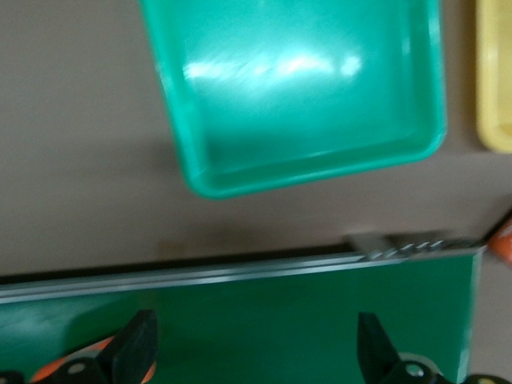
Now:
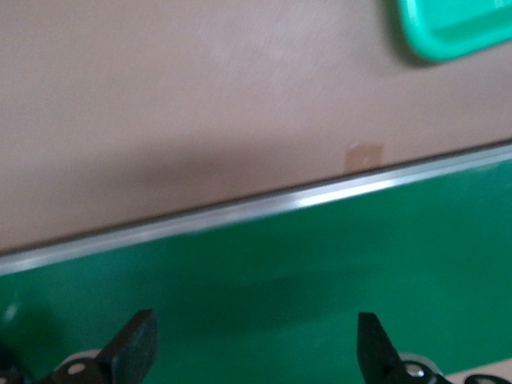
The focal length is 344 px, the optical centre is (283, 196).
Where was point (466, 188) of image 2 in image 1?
[196, 296]
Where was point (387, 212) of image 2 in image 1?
[139, 306]
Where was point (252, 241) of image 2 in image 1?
[43, 314]
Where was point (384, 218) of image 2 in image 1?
[137, 309]
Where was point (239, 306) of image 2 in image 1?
[33, 355]
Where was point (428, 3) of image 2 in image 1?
[215, 154]
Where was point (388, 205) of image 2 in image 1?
[139, 301]
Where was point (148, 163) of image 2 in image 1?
[5, 238]
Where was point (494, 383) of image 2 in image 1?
on the gripper
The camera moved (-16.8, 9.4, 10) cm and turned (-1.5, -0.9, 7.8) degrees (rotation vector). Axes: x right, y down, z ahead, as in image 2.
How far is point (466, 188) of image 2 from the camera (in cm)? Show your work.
In image 1: (196, 296)
Lens distortion: small
Corrected for the turn = (196, 296) rotated by (1.5, 0.9, -7.8) degrees = (216, 296)
Parallax in x = 216 - 466 = -250 px
Pixels from centre = 216 - 283 = -67 px
Depth = (focal length · move right - pixels from centre · move ahead) / parallax = (344 · (-16.8) - (-67) · 10) / (-250) = (-5779.2 - (-670)) / (-250) = -5109.2 / (-250) = 20.4 cm
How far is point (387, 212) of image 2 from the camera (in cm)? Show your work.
In image 1: (139, 306)
Lens distortion: small
Corrected for the turn = (139, 306) rotated by (1.5, 0.9, -7.8) degrees = (162, 313)
Parallax in x = 162 - 387 = -225 px
Pixels from centre = 162 - 283 = -121 px
Depth = (focal length · move right - pixels from centre · move ahead) / parallax = (344 · (-16.8) - (-121) · 10) / (-225) = (-5779.2 - (-1210)) / (-225) = -4569.2 / (-225) = 20.3 cm
